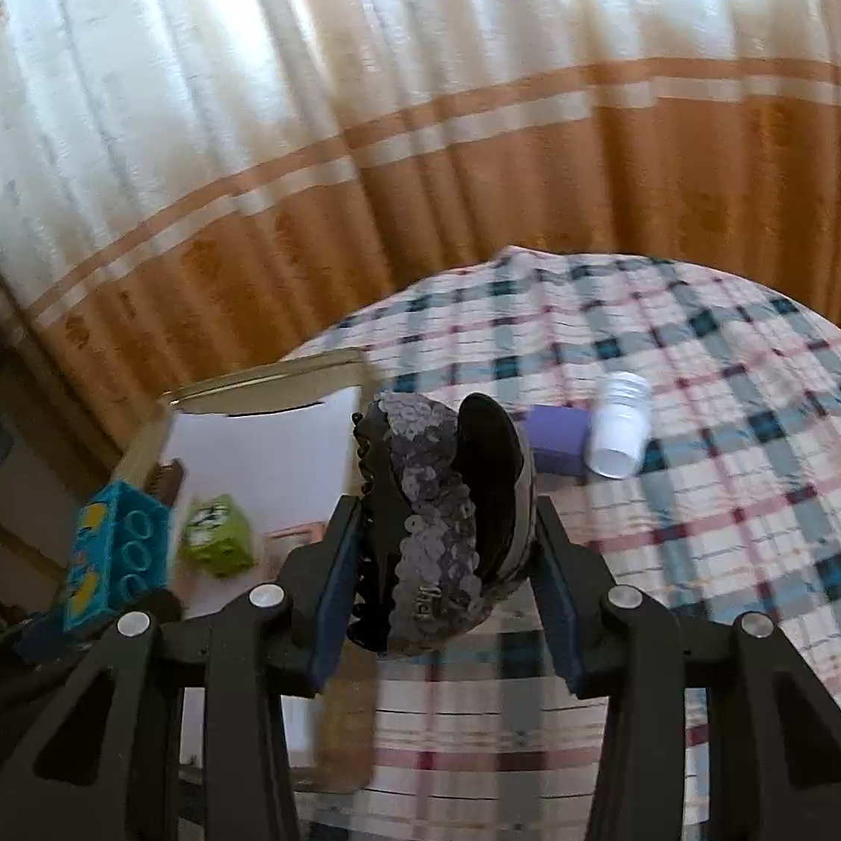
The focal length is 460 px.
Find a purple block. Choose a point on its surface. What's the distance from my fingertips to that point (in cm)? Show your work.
Where the fingertips would meet: pixel (444, 516), depth ≈ 12.9 cm
Purple block: pixel (554, 432), depth ≈ 26.1 cm
Ahead = object depth − fingertip depth = 26.1 − 12.9 = 13.2 cm
Right of the fingertips ≈ 6.5 cm
Down from the fingertips ≈ -1.1 cm
Straight-line distance = √(ahead² + right² + down²) = √(13.2² + 6.5² + (-1.1)²) = 14.8 cm
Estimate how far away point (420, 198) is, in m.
0.58
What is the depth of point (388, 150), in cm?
54.3
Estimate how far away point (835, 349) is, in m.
0.24
